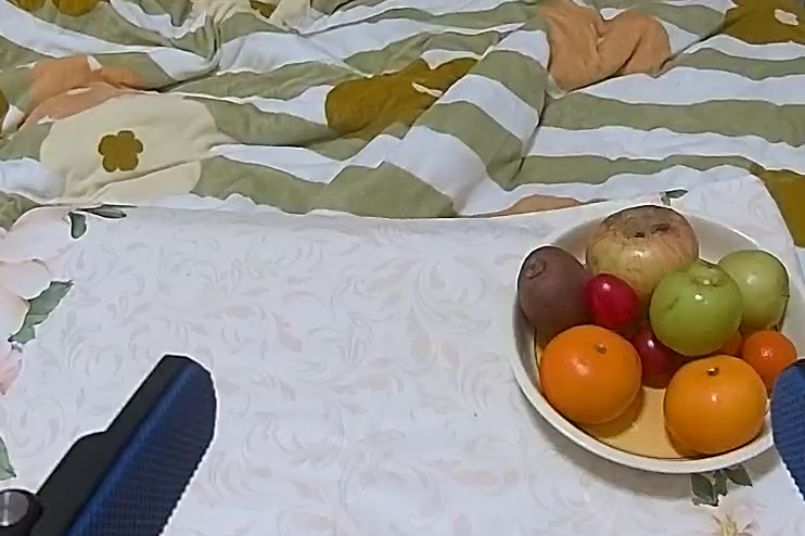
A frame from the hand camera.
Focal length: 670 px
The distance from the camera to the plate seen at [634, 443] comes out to 356mm.
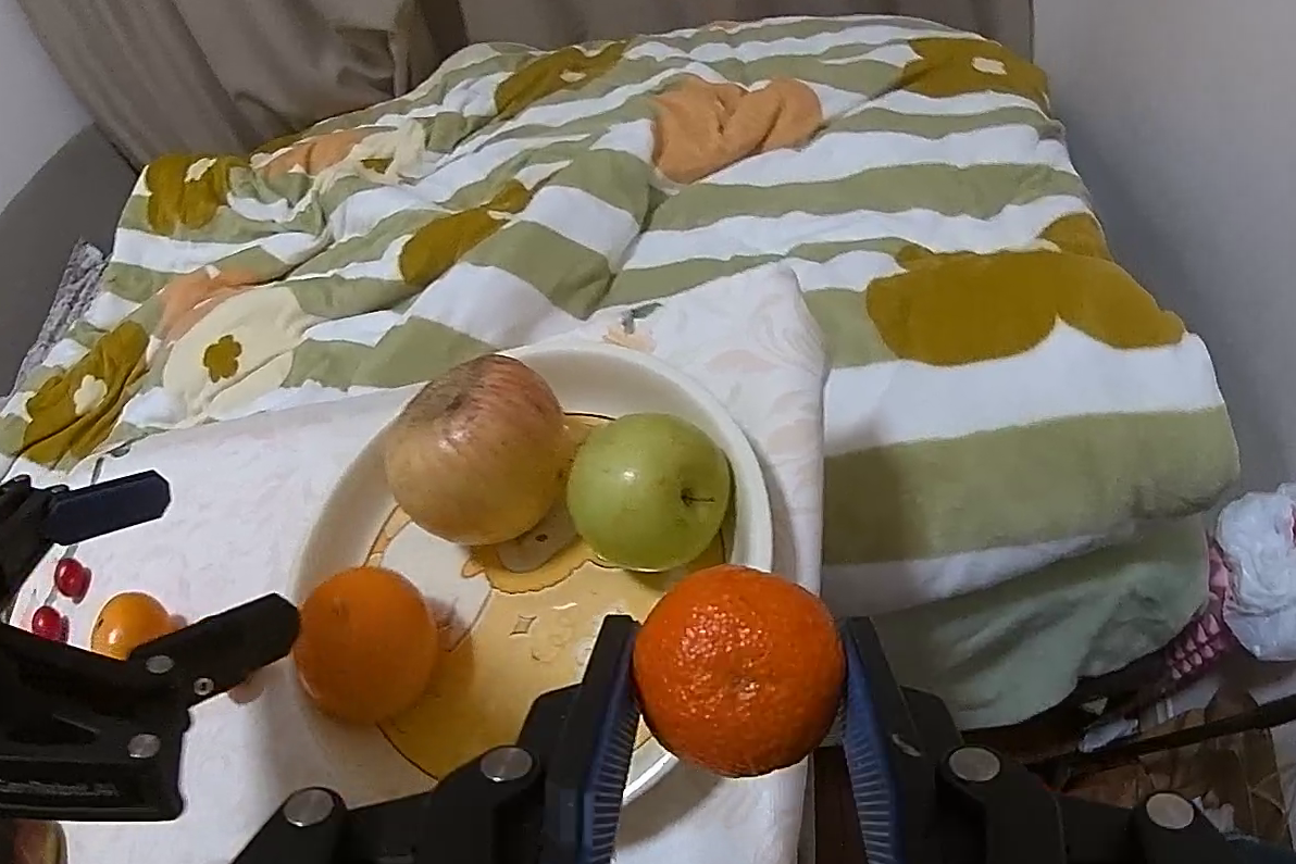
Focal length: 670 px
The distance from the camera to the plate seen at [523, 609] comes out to 243mm.
